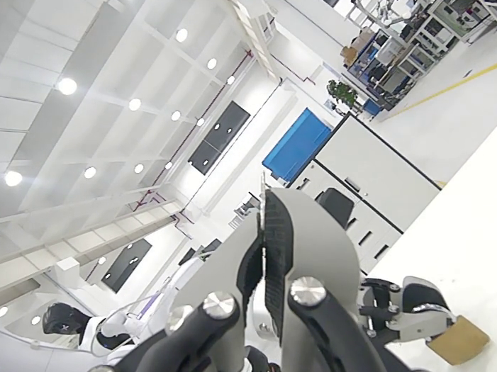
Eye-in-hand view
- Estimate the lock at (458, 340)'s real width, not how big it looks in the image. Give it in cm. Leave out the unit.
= 4.4
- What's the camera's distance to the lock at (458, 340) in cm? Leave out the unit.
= 31.5
